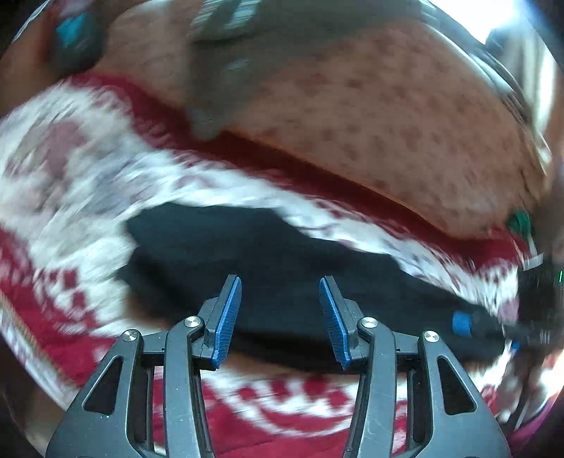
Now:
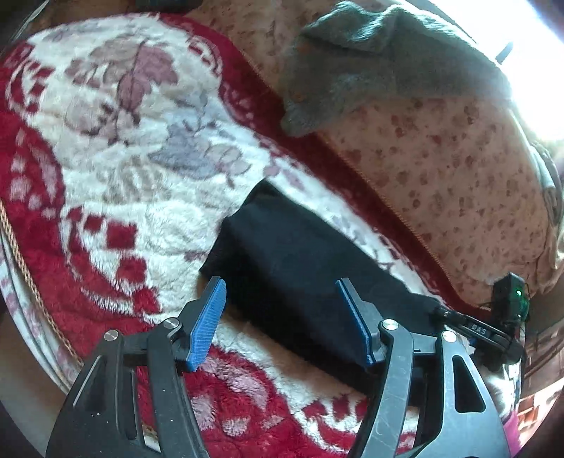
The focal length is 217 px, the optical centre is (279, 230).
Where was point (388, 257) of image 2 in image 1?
[329, 219]
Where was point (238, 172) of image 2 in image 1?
[150, 195]
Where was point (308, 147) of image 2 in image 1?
[226, 144]
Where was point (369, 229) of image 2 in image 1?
[301, 198]
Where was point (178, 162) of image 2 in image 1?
[102, 206]
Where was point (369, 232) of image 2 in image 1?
[301, 201]
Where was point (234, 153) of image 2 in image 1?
[149, 179]
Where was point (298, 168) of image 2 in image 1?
[214, 168]
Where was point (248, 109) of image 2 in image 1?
[163, 131]
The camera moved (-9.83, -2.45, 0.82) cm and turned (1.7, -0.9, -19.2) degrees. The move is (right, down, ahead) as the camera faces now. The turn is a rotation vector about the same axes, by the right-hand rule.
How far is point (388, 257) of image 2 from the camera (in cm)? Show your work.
Same point in image 1: (329, 219)
Lens distortion: too large to triangulate
Depth ~ 32.4 cm
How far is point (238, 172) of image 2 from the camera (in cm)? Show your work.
Same point in image 1: (150, 195)
Lens distortion: too large to triangulate
Depth ~ 25.8 cm
